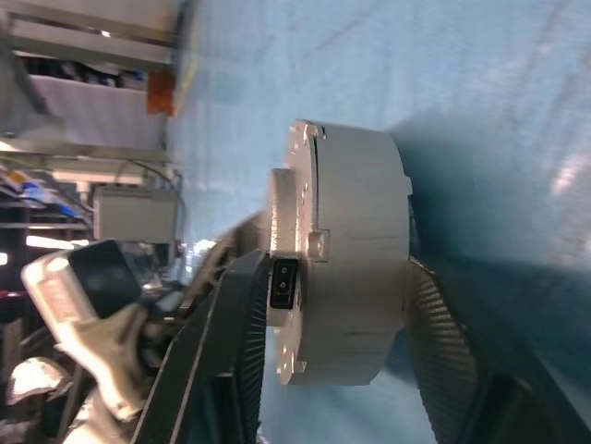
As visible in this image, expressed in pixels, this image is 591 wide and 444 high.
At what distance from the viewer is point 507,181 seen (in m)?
0.092

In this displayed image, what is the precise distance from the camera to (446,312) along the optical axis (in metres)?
0.073

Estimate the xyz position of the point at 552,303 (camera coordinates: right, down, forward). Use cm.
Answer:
(5.8, 1.8, 8.3)

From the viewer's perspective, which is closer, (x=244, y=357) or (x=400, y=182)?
(x=244, y=357)

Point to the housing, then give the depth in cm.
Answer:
[352,251], 9.3 cm

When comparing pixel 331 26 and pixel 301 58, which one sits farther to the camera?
pixel 301 58

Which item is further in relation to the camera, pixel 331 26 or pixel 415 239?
pixel 331 26

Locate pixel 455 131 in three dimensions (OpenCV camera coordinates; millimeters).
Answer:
(47, -27, 106)

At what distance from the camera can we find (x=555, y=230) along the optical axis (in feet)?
0.270

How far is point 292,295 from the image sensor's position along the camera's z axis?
4.06 inches

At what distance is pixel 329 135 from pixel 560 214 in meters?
0.063

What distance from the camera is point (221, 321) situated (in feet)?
0.234

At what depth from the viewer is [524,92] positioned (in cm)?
8.8

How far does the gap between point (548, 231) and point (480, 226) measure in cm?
1.6

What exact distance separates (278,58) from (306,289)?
7.56 inches

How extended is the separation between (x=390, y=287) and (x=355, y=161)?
3.6cm

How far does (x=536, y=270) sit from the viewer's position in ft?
0.280

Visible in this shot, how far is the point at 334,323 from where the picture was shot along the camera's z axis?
9.7 cm
